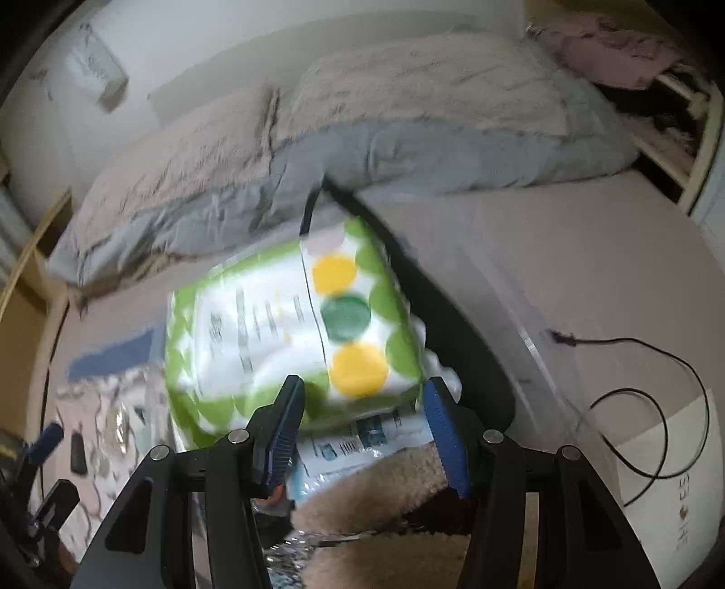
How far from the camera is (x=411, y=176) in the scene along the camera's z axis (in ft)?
1.730

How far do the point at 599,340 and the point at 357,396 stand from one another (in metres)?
0.380

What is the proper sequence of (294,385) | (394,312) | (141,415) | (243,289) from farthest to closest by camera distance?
(141,415), (243,289), (394,312), (294,385)

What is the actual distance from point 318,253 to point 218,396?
0.310 feet

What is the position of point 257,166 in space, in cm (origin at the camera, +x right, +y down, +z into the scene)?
(-22.6, -30.4, 49.7)

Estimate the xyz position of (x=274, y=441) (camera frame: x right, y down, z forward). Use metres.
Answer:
(-0.027, 0.039, 0.074)

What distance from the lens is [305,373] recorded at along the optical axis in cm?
12.4

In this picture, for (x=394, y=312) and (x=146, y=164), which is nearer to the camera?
(x=394, y=312)

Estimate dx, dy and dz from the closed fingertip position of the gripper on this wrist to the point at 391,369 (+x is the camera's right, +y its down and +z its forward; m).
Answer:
(0.010, -0.012, -0.011)

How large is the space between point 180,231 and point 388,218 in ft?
1.516

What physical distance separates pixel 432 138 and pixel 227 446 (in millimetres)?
623

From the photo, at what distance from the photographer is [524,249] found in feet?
1.322

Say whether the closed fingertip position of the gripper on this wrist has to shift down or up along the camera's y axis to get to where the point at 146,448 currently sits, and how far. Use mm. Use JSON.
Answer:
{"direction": "down", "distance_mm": 188}

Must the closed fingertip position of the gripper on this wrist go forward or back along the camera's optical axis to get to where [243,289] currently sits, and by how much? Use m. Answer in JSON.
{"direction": "forward", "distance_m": 0.020}

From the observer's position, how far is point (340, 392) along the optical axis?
0.120 metres

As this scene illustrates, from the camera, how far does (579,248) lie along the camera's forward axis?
38.0 cm

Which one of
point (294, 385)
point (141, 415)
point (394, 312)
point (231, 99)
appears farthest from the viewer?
point (231, 99)

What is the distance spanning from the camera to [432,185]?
1.724 feet

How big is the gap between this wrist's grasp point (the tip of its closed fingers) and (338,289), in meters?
0.050

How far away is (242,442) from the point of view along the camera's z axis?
70mm

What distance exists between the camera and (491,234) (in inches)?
17.08

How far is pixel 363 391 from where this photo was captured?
11.9cm

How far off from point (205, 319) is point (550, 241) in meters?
0.507

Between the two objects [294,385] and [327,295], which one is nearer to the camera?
[294,385]

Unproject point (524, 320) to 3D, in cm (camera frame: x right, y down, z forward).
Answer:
(21.8, 1.3, 33.9)

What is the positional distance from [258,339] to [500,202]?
0.523 metres

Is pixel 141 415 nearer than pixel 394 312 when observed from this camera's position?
No
